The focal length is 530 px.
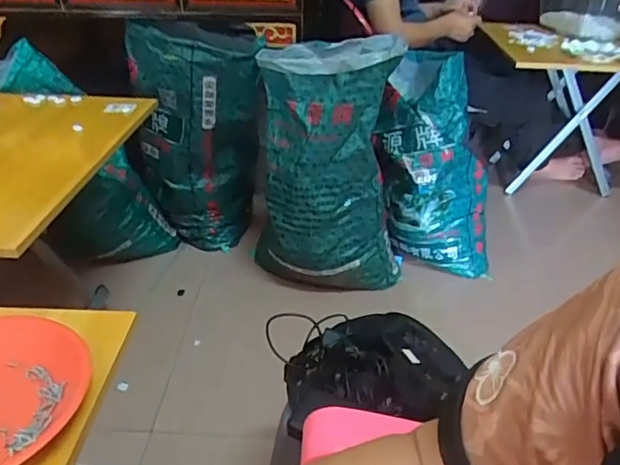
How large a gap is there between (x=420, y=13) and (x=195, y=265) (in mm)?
879

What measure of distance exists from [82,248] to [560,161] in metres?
1.373

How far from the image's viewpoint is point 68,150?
117.9 centimetres

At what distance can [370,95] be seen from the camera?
106.3 cm

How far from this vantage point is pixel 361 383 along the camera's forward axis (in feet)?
2.438

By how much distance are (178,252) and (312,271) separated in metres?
0.388

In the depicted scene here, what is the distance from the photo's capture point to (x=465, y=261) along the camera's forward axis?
135.8 cm

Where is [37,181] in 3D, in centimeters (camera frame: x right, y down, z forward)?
(-61.9, -11.7, 121.4)

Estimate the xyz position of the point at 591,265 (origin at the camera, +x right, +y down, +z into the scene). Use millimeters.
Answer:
(841, 97, 1592)

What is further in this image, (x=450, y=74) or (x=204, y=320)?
(x=204, y=320)

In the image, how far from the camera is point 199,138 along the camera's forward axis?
129.8 centimetres

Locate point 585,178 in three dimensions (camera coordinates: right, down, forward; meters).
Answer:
(0.844, -0.166, 1.634)

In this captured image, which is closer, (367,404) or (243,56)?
(367,404)

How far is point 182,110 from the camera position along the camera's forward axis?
4.043 ft

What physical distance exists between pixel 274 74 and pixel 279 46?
139 mm

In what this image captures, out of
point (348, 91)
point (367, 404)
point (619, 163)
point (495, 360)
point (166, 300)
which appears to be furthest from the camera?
point (619, 163)

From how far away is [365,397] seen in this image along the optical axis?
2.338ft

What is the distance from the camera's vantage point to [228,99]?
1.288 metres

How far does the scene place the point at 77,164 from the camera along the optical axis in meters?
1.218

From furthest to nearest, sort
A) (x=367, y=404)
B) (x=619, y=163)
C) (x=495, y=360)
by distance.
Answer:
(x=619, y=163), (x=367, y=404), (x=495, y=360)

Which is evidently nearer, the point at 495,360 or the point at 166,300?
the point at 495,360

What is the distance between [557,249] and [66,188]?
4.564 ft

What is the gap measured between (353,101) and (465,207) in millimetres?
428
